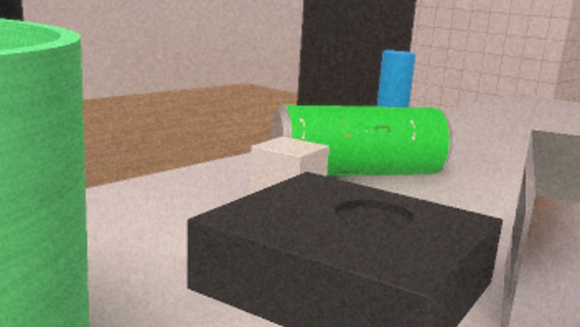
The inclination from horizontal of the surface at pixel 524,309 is 90 degrees.
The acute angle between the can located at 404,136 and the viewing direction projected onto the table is 75 degrees.
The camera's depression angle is 16 degrees.
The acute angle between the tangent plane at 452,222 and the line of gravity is 90 degrees.
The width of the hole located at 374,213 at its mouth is 4cm.
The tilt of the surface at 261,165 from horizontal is 90 degrees.
